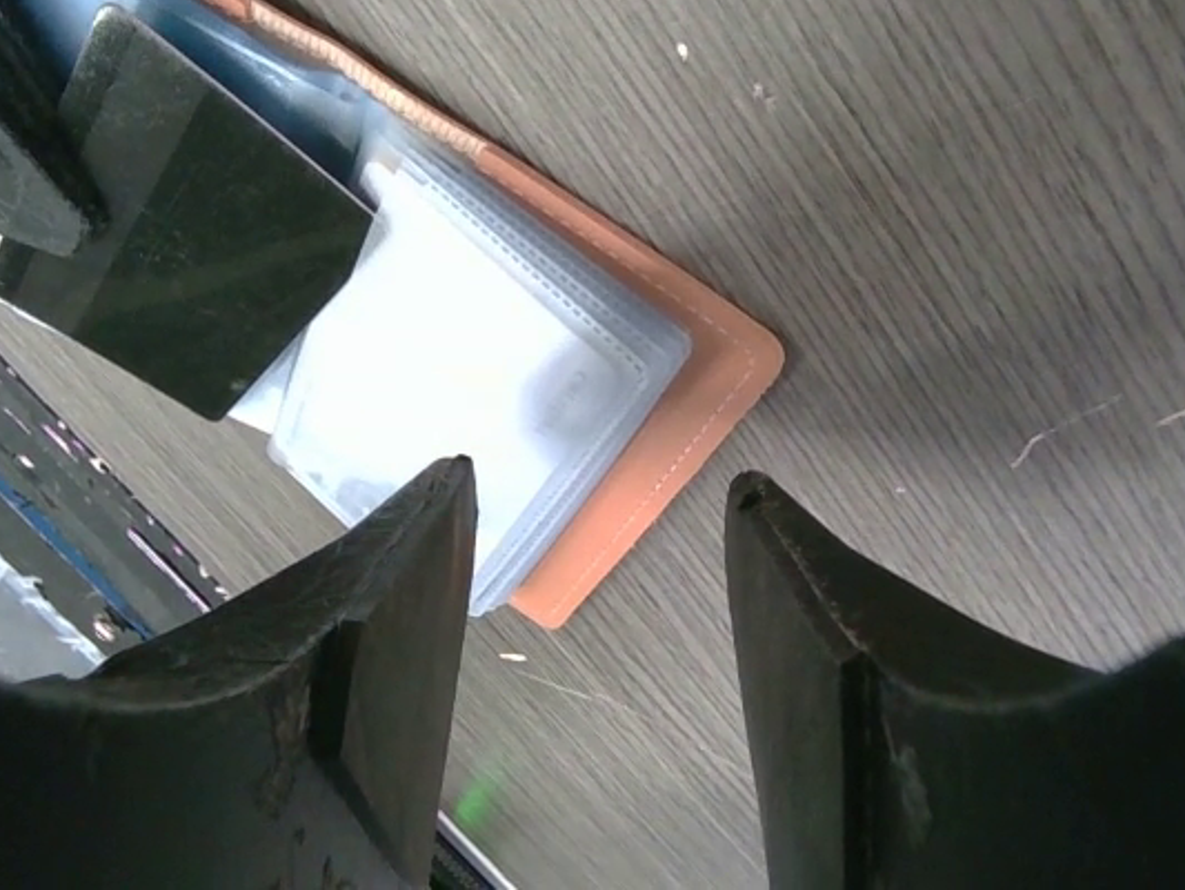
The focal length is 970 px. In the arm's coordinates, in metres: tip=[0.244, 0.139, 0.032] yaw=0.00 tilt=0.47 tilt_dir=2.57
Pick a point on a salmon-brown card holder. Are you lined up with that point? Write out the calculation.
Salmon-brown card holder: at (734, 361)
Going straight down, the gripper lands at: (623, 441)
Gap right in the picture ≈ 0.016 m
Gap up in the picture ≈ 0.014 m
Picture right, in the arm's axes = (cos(yaw), sin(yaw)) = (cos(0.00), sin(0.00)) = (1.000, 0.000)
Picture up, in the arm's axes = (-sin(yaw), cos(yaw)) = (0.000, 1.000)
Move = gap right × picture right + gap up × picture up = 0.016 × (1.000, 0.000) + 0.014 × (0.000, 1.000) = (0.016, 0.014) m
Goal = tip + move = (0.244, 0.139) + (0.016, 0.014) = (0.260, 0.153) m
Length of the move = √(0.016² + 0.014²) = 0.021 m
Lined up (within 0.02 m)? 0.021 ≥ 0.02, so no
